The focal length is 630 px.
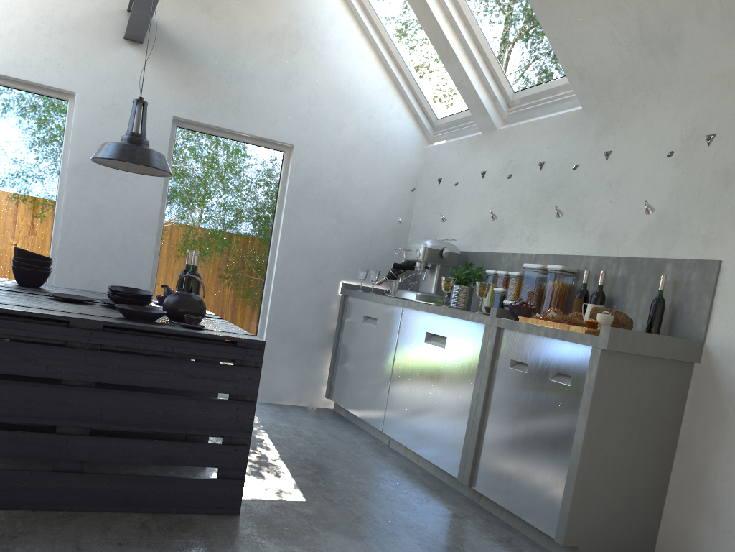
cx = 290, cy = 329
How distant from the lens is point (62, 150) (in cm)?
457

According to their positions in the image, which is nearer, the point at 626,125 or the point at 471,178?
the point at 626,125

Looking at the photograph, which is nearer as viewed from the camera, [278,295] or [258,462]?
[258,462]

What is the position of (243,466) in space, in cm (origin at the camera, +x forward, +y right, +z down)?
(278, -21, 60)

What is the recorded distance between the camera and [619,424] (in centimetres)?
282

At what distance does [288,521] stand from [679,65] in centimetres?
293

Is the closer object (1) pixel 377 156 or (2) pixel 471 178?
(2) pixel 471 178

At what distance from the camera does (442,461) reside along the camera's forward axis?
3756 mm

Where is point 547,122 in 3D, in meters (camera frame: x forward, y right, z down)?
(4.03, 1.67, -1.33)

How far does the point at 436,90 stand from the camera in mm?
5057

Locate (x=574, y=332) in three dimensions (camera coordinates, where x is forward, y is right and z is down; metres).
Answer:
(2.88, 1.30, 0.01)

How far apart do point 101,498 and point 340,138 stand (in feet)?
12.0

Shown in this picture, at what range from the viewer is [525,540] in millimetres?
3075

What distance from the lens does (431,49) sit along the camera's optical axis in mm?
4765

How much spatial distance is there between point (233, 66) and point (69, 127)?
132 cm

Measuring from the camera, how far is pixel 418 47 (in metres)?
4.88

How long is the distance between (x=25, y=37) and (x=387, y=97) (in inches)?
111

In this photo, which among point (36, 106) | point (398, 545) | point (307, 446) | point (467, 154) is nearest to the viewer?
point (398, 545)

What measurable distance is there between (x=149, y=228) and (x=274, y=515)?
106 inches

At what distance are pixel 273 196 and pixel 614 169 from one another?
2.56 metres

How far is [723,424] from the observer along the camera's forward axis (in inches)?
109

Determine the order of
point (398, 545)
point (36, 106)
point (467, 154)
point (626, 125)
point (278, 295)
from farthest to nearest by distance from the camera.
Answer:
point (278, 295) → point (467, 154) → point (36, 106) → point (626, 125) → point (398, 545)

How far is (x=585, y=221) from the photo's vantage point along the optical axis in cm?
364
